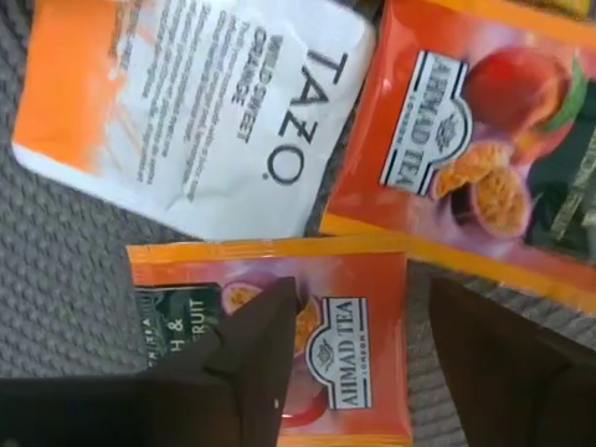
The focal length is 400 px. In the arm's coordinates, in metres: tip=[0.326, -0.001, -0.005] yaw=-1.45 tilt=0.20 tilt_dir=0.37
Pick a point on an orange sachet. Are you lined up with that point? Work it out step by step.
Orange sachet: pixel (307, 342)
Going straight down, the gripper lands at: (368, 294)
Gap right in the image ~ -0.017 m
Gap up in the image ~ -0.014 m
Image right, in the arm's axes = (cos(yaw), sin(yaw)) = (cos(-1.45), sin(-1.45)) = (0.121, -0.993)
Image up, in the arm's axes = (-sin(yaw), cos(yaw)) = (0.993, 0.121)
Move = gap right * image right + gap up * image up = -0.017 * (0.121, -0.993) + (-0.014) * (0.993, 0.121) = (-0.016, 0.015) m
Target = tip + move = (0.326, -0.001) + (-0.016, 0.015) = (0.310, 0.014) m
Length of the move = sqrt((-0.016)**2 + 0.015**2) = 0.022 m
Lined up (within 0.02 m)? 0.022 >= 0.02, so no
